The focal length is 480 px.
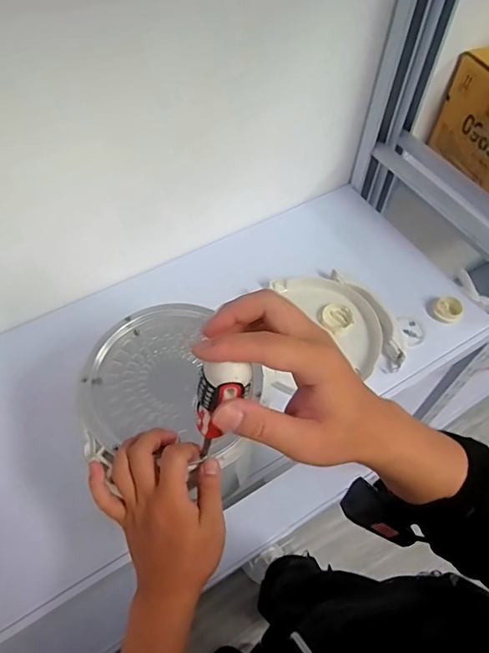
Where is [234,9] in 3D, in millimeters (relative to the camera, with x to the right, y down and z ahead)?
(-15, -480, 722)

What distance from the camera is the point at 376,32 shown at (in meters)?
0.754

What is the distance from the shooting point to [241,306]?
321 mm

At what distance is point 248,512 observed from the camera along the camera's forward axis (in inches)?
59.78

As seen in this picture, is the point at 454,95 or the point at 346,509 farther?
the point at 454,95

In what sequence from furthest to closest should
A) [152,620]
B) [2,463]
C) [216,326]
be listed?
[2,463]
[152,620]
[216,326]

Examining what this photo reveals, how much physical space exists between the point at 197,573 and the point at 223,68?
72.7cm

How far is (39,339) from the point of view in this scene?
75.4 centimetres

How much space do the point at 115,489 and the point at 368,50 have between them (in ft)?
2.483

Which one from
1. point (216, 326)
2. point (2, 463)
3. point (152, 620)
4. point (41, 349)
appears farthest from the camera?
point (41, 349)

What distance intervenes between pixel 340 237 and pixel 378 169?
0.160 m

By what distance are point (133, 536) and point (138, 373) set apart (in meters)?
0.165

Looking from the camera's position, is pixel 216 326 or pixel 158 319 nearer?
pixel 216 326

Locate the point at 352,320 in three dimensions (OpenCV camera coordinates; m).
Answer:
(0.181, -0.010, 0.798)

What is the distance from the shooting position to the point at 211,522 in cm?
43.1

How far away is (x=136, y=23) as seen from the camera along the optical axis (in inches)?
28.79

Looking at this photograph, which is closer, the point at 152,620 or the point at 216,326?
the point at 216,326

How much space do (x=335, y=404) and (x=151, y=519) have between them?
22.6cm

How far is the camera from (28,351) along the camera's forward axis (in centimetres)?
73.8

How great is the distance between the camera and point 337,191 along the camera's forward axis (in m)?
0.960

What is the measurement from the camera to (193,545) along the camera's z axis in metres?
0.414

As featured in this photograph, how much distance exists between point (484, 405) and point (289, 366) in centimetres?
174.0

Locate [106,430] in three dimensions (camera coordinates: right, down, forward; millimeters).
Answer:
(-140, 105, 483)
